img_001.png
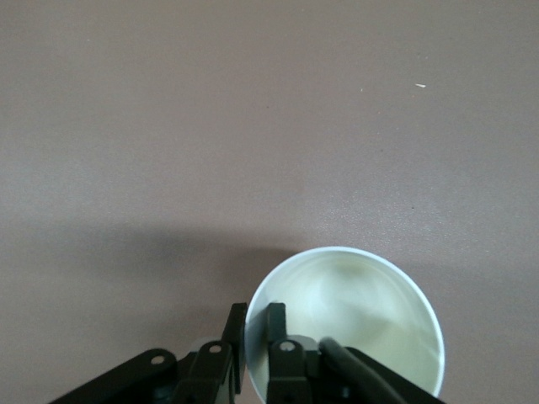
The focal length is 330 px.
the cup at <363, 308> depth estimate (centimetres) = 18.7
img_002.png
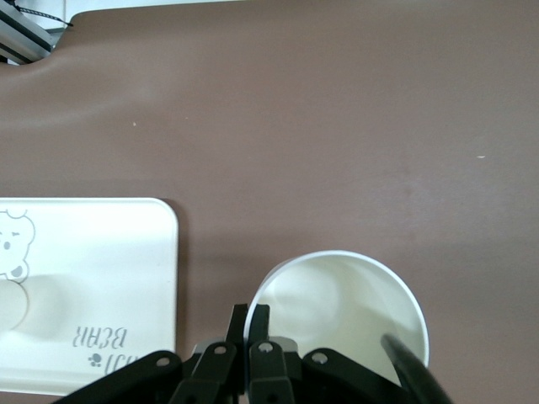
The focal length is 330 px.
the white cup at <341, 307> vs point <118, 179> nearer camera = white cup at <341, 307>
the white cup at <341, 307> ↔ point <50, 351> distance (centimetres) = 36.5
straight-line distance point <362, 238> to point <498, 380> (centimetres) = 18.7
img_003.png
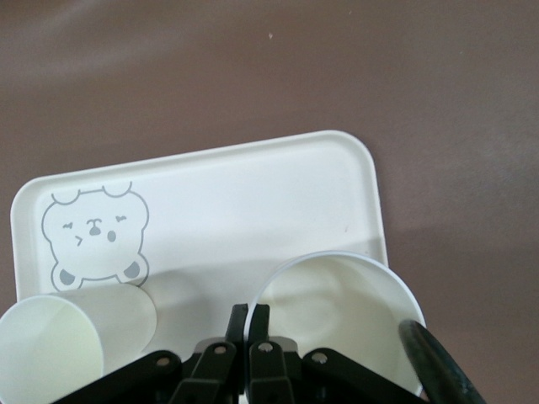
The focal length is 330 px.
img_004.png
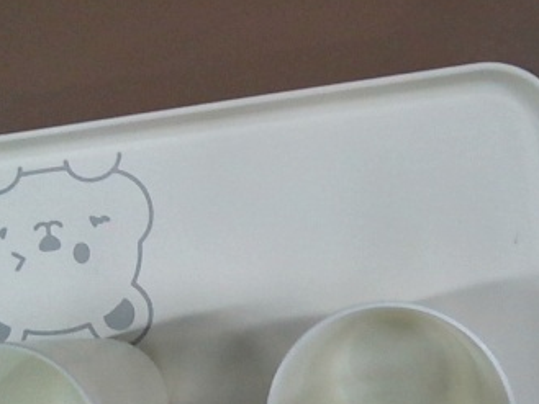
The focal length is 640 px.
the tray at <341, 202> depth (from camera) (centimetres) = 28.1
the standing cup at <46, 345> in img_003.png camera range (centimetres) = 22.9
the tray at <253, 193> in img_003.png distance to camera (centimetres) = 26.1
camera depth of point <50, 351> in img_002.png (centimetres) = 37.4
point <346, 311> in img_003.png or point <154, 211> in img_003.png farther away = point <154, 211> in img_003.png
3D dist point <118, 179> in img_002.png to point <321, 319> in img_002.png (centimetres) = 29.7
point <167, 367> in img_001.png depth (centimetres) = 10.9
